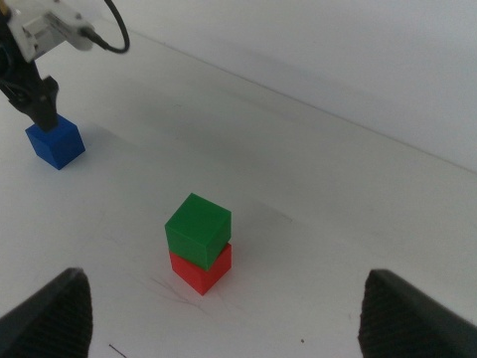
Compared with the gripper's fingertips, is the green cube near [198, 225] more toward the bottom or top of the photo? top
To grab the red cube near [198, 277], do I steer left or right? left
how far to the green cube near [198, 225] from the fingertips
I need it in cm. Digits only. 33.8
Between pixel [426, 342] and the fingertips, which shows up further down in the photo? pixel [426, 342]
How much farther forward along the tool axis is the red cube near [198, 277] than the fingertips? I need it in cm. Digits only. 32.5
